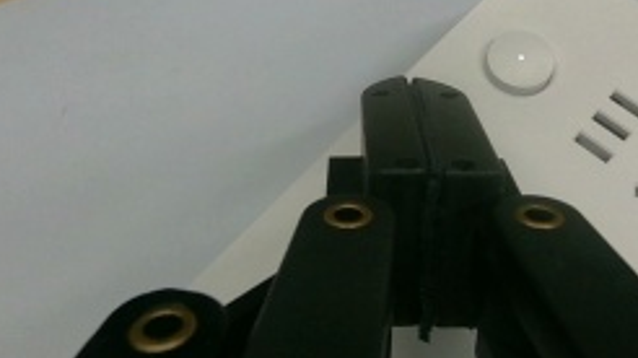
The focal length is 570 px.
> Quick check: width of the round white button? Use a full sentence.
From the image, the width of the round white button is estimated at 1.4 centimeters.
> how far between the white power strip located at (600, 143) and the round white button located at (519, 60)
Use a full sentence.
In the real scene, the white power strip and the round white button are separated by 2.4 centimeters, point to point.
> What's the range from the camera to the white power strip? Use a full sentence.
The camera sees the white power strip at a depth of 11.4 centimeters.
